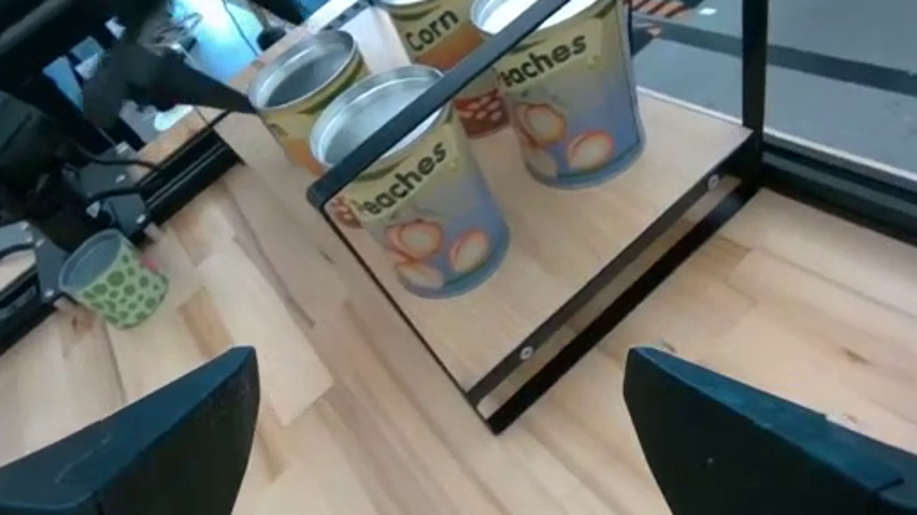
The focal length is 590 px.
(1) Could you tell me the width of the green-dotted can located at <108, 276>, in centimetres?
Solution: That'd be about 5.8 cm.
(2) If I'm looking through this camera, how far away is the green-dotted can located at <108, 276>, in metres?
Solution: The depth is 0.461 m.
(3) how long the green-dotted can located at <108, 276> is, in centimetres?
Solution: I'd put the green-dotted can located at <108, 276> at 8.2 cm.
